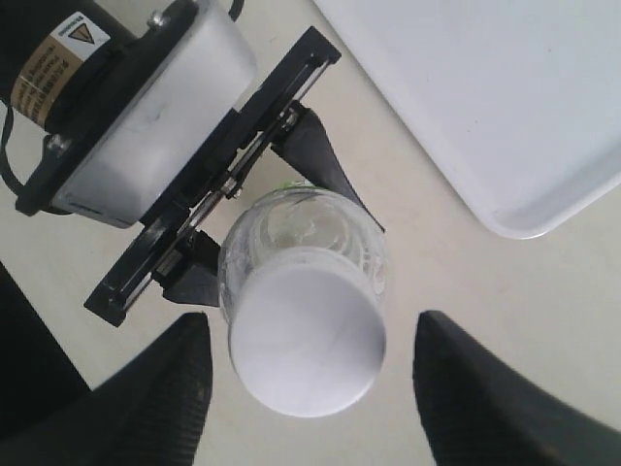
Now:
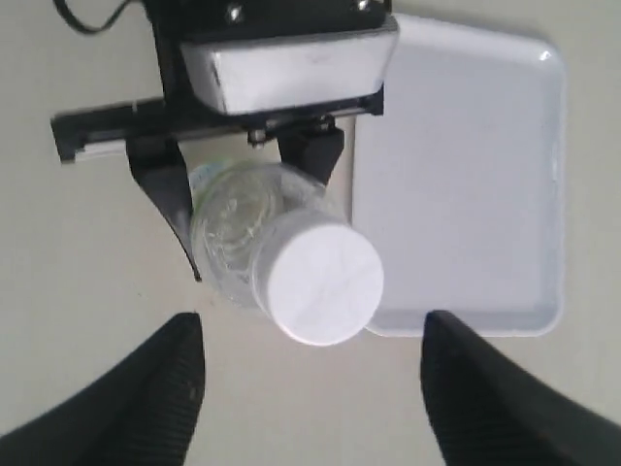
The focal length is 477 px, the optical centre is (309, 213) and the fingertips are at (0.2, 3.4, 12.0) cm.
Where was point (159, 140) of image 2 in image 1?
[172, 249]
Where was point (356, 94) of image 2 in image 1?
[240, 94]
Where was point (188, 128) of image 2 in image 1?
[183, 220]
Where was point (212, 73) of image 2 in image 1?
[82, 210]
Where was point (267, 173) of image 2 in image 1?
[249, 219]
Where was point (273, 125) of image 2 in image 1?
[235, 166]
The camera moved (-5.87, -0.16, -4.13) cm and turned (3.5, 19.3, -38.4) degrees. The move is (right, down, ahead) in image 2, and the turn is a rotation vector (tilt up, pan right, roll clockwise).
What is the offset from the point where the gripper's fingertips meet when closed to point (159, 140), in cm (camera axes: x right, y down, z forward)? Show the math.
Same point in image 1: (172, 249)
Lens distortion: small
Corrected for the turn = (172, 249) rotated by (-3.5, -19.3, 38.4) degrees = (-17, 117)
Parallax in x = -17 - 159 = -176 px
Pixels from centre = -17 - 309 = -326 px
Depth = (focal length * move right - pixels from centre * move ahead) / parallax = (477 * (-5.87) - (-326) * (-4.13)) / (-176) = (-2799.99 - 1346.38) / (-176) = -4146.37 / (-176) = 23.6 cm
Right of the camera = (x - centre x) * depth / focal length = (159 - 309) * 23.6 / 477 = -7.4 cm
Down from the camera = (y - centre y) * depth / focal length = (140 - 213) * 23.6 / 477 = -3.6 cm
From the fingertips = (right, down, depth) - fingertips = (-7.4, -3.6, 23.6) - (0.2, 3.4, 12.0) = (-7.6, -7.0, 11.6) cm
Is that point where the fingertips would close? no
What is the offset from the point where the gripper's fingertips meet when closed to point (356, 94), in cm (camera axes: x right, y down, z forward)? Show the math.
Same point in image 1: (240, 94)
Lens distortion: small
Corrected for the turn = (240, 94) rotated by (-3.5, -19.3, 38.4) degrees = (166, 42)
Parallax in x = 166 - 356 = -190 px
Pixels from centre = 166 - 309 = -143 px
Depth = (focal length * move right - pixels from centre * move ahead) / parallax = (477 * (-5.87) - (-143) * (-4.13)) / (-190) = (-2799.99 - 590.59) / (-190) = -3390.58 / (-190) = 17.8 cm
Right of the camera = (x - centre x) * depth / focal length = (356 - 309) * 17.8 / 477 = 1.8 cm
Down from the camera = (y - centre y) * depth / focal length = (94 - 213) * 17.8 / 477 = -4.4 cm
From the fingertips = (right, down, depth) - fingertips = (1.8, -4.4, 17.8) - (0.2, 3.4, 12.0) = (1.6, -7.8, 5.8) cm
Is that point where the fingertips would close? no
